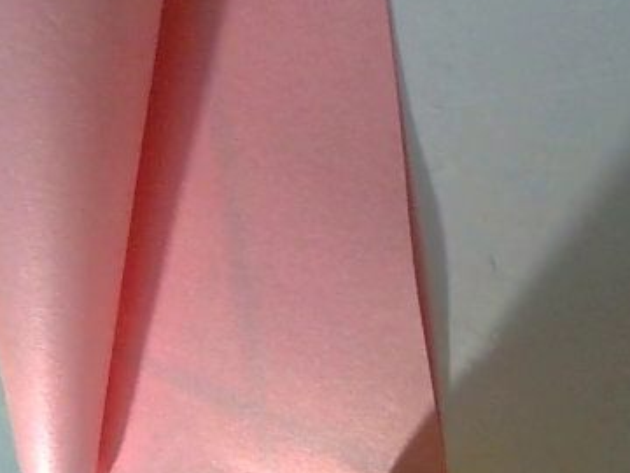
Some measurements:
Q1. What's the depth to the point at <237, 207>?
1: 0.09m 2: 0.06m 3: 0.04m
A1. 1: 0.09m

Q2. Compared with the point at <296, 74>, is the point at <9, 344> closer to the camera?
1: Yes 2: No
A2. 2: No

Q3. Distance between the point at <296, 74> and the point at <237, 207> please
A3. 0.02m

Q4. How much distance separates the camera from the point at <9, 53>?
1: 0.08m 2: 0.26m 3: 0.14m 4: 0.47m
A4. 1: 0.08m

